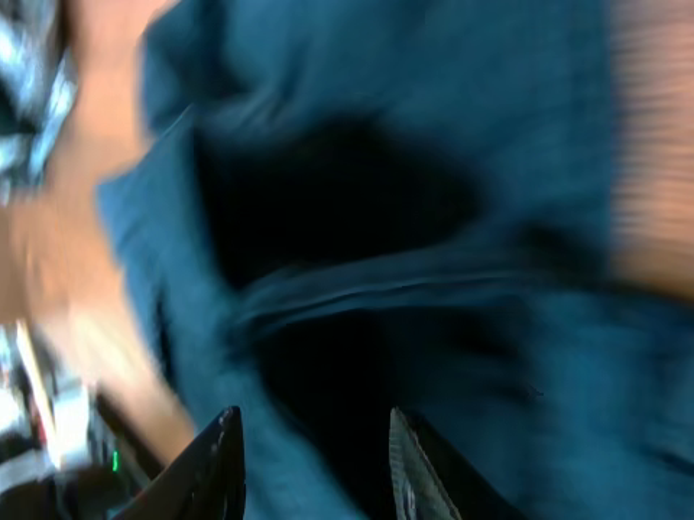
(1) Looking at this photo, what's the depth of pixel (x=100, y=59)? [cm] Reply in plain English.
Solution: It's roughly 32.9 centimeters from the lens.
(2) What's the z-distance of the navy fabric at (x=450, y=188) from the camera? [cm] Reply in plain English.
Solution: It's 15.9 centimeters away.
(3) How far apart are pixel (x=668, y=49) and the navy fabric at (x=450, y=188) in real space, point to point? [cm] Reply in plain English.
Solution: They're about 6.7 centimeters apart.
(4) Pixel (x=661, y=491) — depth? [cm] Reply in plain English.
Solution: The camera is 13.6 centimeters from pixel (x=661, y=491).
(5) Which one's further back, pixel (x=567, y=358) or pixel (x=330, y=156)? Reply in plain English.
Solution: The farther one is pixel (x=330, y=156).
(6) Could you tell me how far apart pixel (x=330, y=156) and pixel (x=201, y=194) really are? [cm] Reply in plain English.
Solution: It's about 5.1 centimeters.
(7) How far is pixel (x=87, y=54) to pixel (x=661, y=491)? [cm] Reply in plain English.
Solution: Roughly 41.6 centimeters in a straight line.
